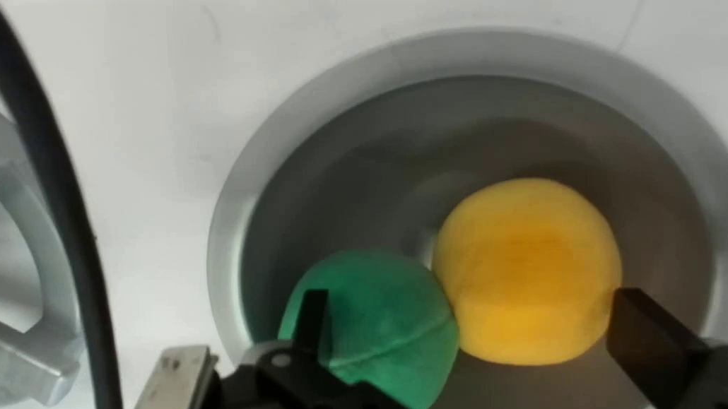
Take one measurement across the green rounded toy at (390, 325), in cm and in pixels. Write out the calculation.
Real span ~ 5.3 cm
Opposite edges: (297, 285), (456, 354)
Span in the image = sqrt((456 - 297)**2 + (354 - 285)**2) = 173 px
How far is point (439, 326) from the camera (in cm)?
15.1
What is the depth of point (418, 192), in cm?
15.9
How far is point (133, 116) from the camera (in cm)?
15.3
